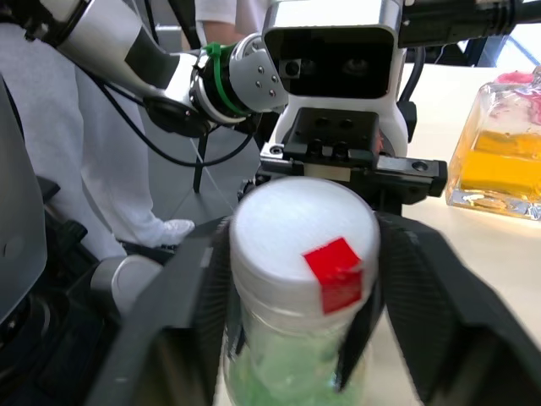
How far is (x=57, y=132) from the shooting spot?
0.68 m

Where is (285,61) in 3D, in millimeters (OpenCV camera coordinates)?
(5, -48, 113)

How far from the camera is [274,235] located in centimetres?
8.7

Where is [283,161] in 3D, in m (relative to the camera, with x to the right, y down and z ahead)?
(0.005, -0.015, 0.130)

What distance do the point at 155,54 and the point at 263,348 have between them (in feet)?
0.90

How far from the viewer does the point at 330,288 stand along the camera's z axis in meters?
0.08

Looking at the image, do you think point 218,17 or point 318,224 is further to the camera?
point 218,17

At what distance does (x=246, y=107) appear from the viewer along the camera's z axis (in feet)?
0.90

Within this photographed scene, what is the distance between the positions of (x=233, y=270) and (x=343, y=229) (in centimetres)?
3.1

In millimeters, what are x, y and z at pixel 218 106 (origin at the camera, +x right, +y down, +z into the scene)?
(-44, -80, 283)

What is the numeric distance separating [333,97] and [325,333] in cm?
8.6

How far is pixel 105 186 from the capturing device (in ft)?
2.98

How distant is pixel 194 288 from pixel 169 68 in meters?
0.28

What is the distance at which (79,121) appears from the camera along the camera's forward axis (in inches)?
28.05

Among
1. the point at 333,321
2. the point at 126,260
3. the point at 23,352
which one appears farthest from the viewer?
the point at 126,260

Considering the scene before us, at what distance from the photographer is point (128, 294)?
1.349 feet

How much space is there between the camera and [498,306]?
59 mm

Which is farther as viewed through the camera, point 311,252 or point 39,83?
point 39,83

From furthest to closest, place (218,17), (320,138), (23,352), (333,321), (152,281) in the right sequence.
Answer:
(218,17) > (23,352) > (320,138) > (333,321) > (152,281)

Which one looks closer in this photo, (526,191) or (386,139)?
(386,139)

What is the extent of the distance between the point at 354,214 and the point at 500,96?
301 mm

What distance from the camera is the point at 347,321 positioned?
91mm
